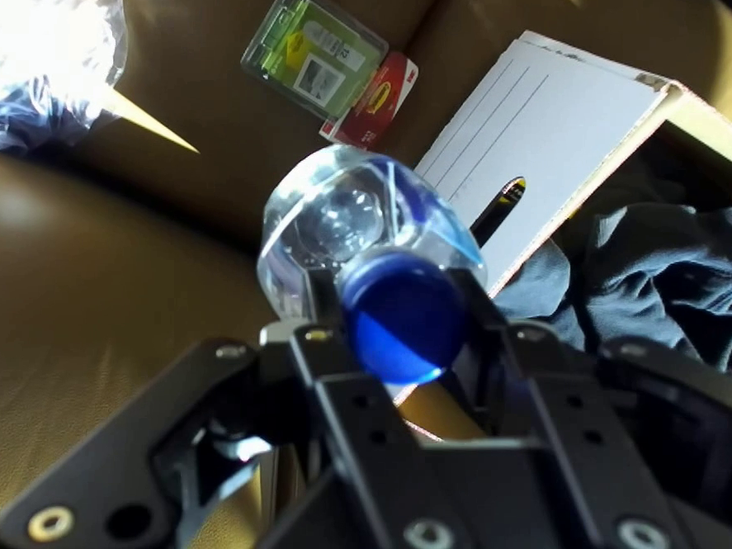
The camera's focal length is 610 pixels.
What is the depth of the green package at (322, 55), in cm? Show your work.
Physical size ≈ 12.1 cm
Edge pixels: (266, 20), (367, 84)
Size in pixels = √((367 - 266)² + (84 - 20)²) = 120 px
Distance = focal length × physical size / size in pixels = 610 × 12.1 / 120 = 61.5 cm
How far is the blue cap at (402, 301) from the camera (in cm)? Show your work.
Physical size ≈ 3.4 cm
Edge pixels: (393, 251), (418, 383)
Size in pixels = √((418 - 393)² + (383 - 251)²) = 134 px
Distance = focal length × physical size / size in pixels = 610 × 3.4 / 134 = 15.5 cm
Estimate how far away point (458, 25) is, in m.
0.635
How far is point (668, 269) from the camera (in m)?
0.503
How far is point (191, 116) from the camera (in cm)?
63.0
